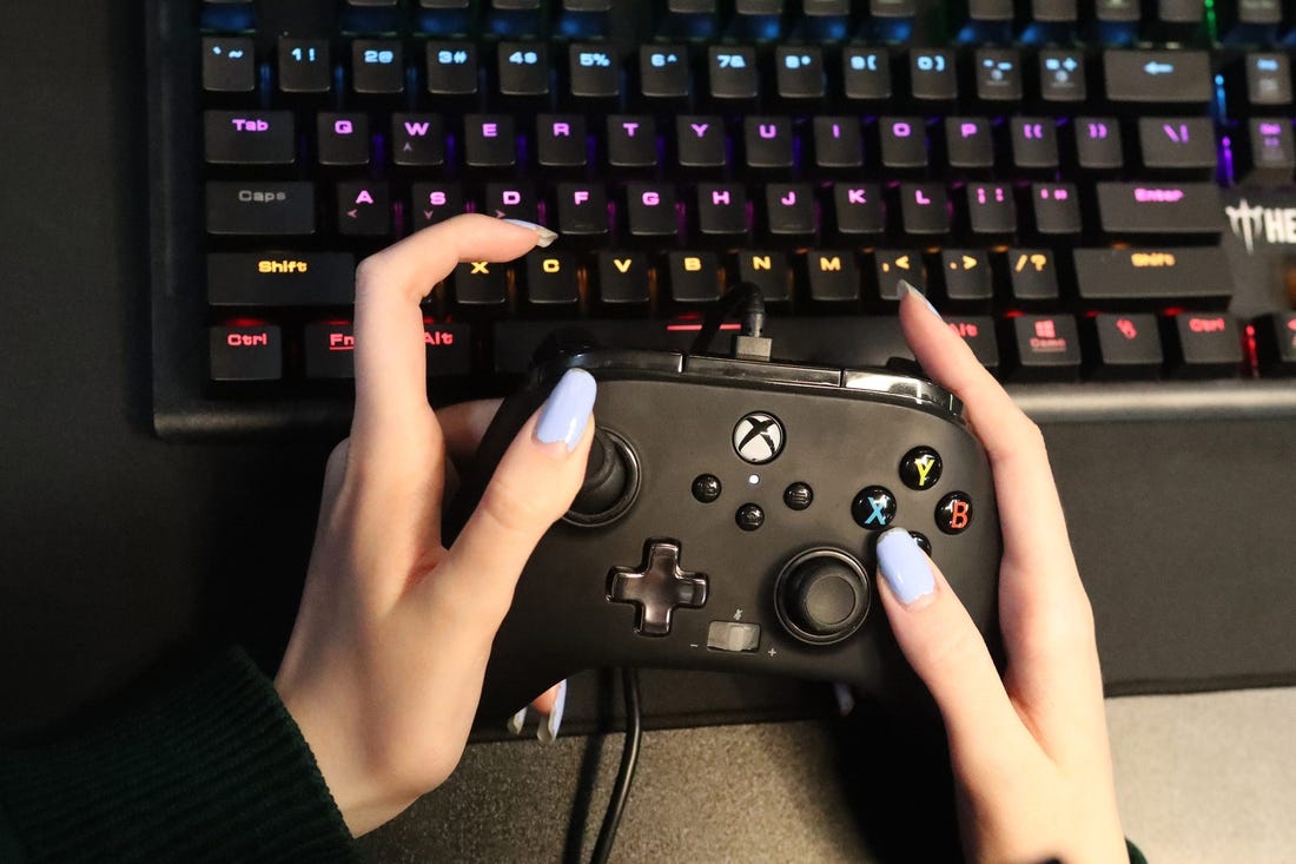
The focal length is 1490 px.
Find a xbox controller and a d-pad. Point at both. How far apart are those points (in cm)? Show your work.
Xbox controller: at (739, 525), depth ≈ 38.0 cm
D-pad: at (658, 587), depth ≈ 37.9 cm
Offset across the image ≈ 2.6 cm
Depth offset = 38.0 − 37.9 = 0.1 cm
Total distance = √(offset across the image² + depth offset²) = √(2.6² + 0.1²) = 2.6 cm
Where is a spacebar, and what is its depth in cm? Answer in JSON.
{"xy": [681, 338], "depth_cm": 43.2}
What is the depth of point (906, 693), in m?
0.39
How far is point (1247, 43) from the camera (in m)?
0.47
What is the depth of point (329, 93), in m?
0.42
